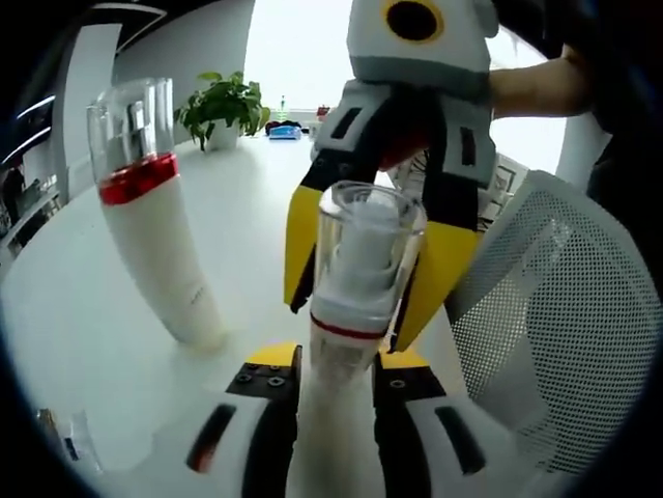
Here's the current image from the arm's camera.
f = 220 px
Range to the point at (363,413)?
10.7cm.
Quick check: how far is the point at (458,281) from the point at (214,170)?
56.4cm.
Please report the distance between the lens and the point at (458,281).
19.3cm.
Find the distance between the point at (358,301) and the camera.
6.6cm.
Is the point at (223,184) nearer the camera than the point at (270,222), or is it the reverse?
The point at (270,222).
